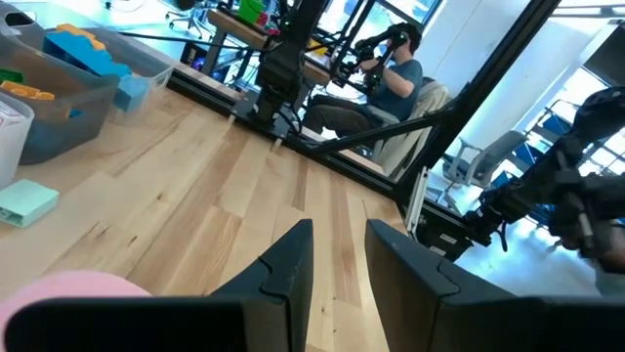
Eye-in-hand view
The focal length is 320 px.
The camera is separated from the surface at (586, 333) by 0.036 meters.
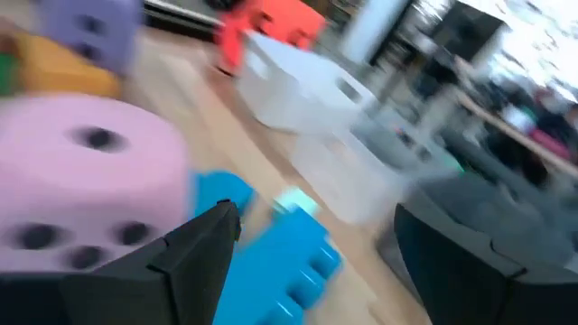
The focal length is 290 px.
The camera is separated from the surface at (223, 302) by 0.152 meters.
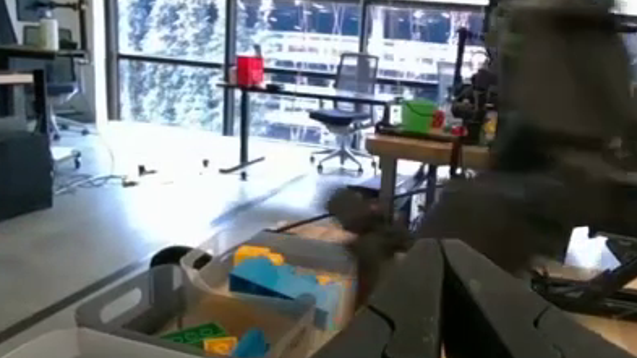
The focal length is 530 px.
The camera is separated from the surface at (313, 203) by 4.192 meters.
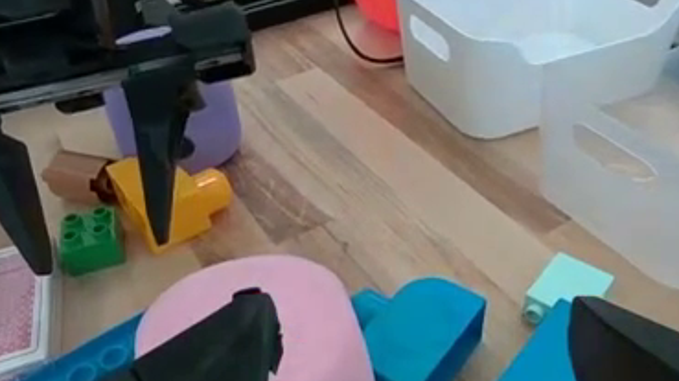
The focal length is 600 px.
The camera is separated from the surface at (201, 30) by 0.268 meters.
